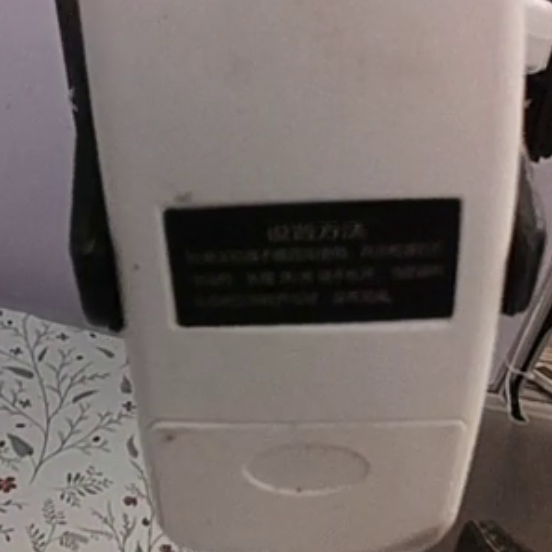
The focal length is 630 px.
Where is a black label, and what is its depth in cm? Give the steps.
Position in the image: (368, 261)
Edge pixels: (171, 269), (455, 258)
Apparent size = √((455 − 171)² + (269 − 258)²) = 284 px
Real size ≈ 3.6 cm
Depth = focal length × real size / apparent size = 630 × 3.6 / 284 = 8.0 cm
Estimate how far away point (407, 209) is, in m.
0.073
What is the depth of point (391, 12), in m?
0.064
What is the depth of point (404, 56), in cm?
6.6
